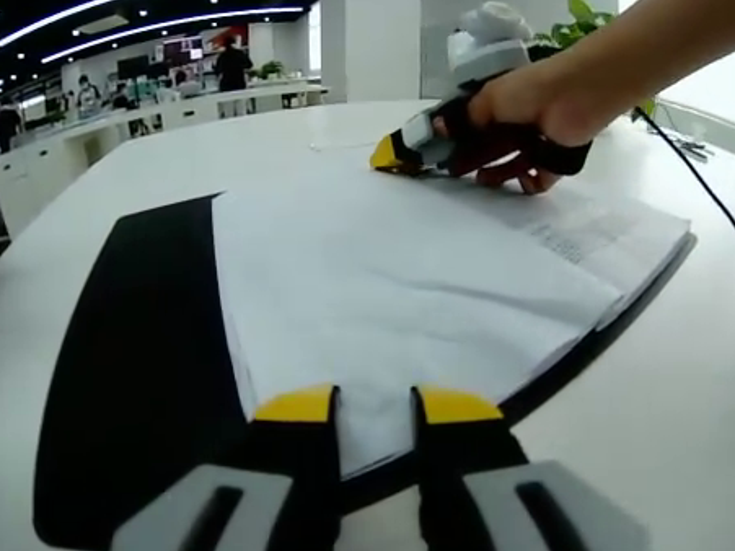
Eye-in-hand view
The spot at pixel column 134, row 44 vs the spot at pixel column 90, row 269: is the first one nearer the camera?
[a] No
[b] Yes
a
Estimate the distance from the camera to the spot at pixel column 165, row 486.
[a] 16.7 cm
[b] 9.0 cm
b
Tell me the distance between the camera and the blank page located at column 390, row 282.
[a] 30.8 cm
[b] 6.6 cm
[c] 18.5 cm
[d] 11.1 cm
c
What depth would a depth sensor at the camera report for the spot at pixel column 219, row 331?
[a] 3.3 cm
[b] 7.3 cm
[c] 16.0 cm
c
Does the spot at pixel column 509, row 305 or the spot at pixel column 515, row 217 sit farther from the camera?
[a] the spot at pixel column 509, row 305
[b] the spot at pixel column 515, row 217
b
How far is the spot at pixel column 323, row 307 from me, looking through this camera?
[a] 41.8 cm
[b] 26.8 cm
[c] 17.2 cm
c
